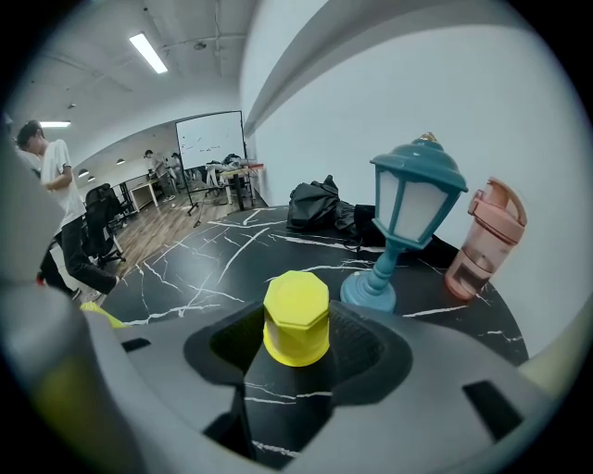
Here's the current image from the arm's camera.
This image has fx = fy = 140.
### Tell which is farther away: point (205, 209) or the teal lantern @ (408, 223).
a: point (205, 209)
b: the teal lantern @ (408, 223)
a

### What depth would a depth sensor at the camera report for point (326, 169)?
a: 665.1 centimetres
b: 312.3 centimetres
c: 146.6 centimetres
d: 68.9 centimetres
d

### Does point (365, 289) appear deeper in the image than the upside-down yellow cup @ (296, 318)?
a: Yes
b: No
a

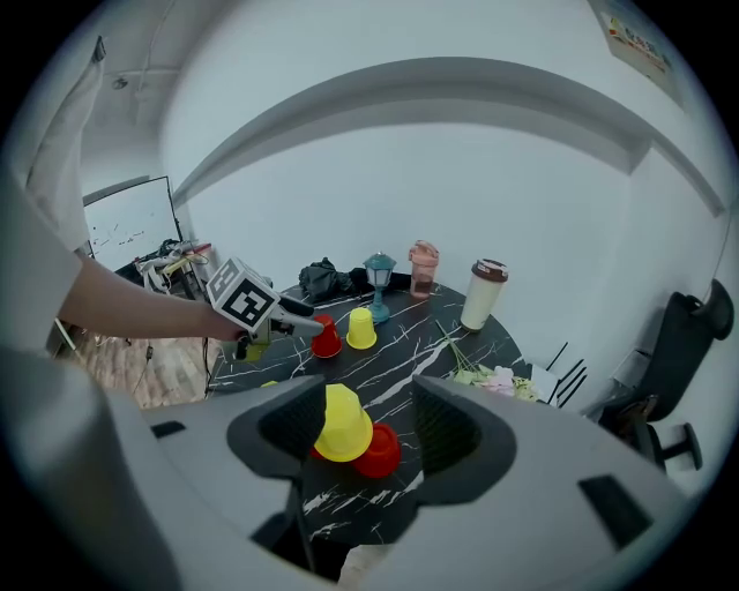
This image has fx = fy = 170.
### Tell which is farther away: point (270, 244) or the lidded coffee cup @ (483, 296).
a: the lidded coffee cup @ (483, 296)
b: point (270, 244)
b

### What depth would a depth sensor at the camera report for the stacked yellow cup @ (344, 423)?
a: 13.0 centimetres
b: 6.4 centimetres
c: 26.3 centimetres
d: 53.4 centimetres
a

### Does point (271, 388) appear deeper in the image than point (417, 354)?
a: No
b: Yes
a

